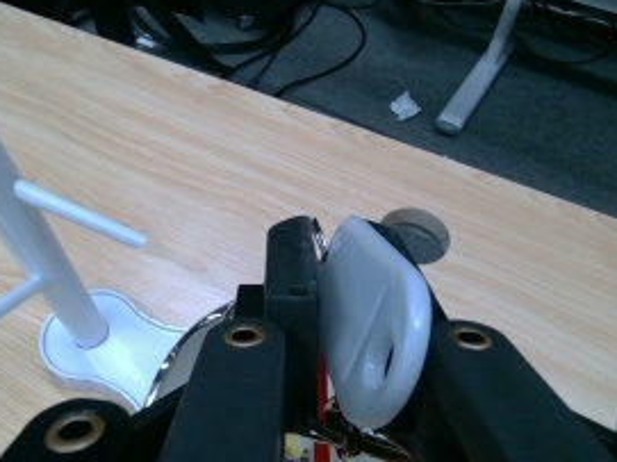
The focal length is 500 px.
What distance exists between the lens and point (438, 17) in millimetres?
1686

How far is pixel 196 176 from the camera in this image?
0.378 meters

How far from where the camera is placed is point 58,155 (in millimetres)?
389

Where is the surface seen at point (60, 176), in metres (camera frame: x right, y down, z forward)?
(-0.192, -0.042, 0.376)

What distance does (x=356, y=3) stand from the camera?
1.726 metres

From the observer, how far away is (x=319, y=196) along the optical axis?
1.206 ft

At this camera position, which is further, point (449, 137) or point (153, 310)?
point (449, 137)

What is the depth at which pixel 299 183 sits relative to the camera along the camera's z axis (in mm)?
376

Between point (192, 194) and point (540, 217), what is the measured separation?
253 millimetres

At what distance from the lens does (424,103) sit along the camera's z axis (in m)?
1.427

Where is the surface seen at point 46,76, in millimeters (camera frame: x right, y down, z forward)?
(-243, -143, 449)

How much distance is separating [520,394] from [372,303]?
2.8 centimetres

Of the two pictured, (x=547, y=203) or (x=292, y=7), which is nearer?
(x=547, y=203)

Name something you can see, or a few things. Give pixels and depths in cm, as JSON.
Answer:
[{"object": "white tag", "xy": [372, 317], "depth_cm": 8.2}]

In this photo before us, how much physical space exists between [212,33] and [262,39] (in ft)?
0.559

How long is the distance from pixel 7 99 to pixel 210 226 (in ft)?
0.793

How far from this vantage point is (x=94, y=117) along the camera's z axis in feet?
1.367

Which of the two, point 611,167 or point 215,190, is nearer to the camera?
point 215,190
